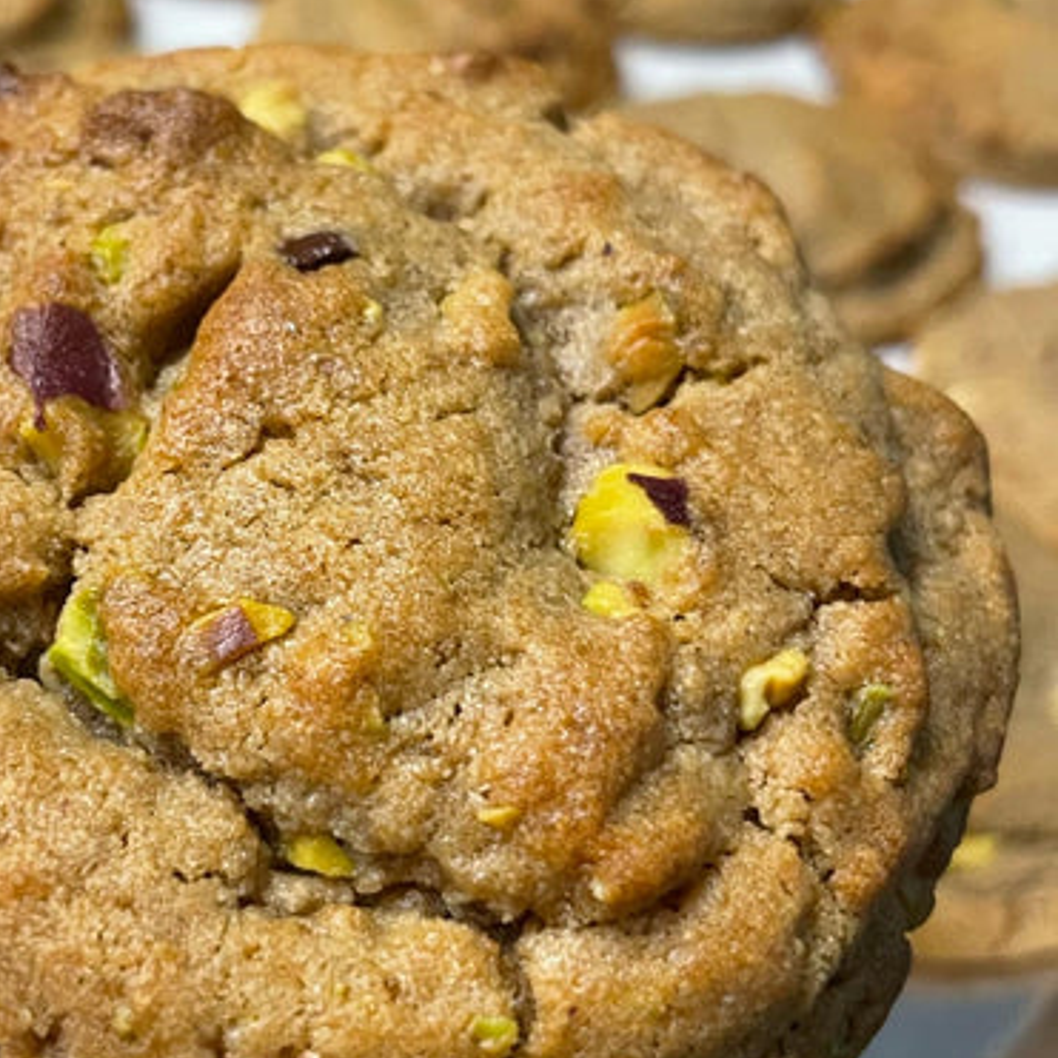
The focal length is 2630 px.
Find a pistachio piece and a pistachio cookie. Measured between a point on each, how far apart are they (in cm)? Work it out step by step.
Pistachio piece: at (86, 657), depth ≈ 20.2 cm
Pistachio cookie: at (317, 674), depth ≈ 19.5 cm
Offset in the image plane ≈ 1.8 cm
Depth offset = 20.2 − 19.5 = 0.7 cm
Total distance = √(offset in the image plane² + depth offset²) = √(1.8² + 0.7²) = 1.9 cm
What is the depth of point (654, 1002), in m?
0.192
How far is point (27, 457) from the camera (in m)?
0.210
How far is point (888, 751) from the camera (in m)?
0.205
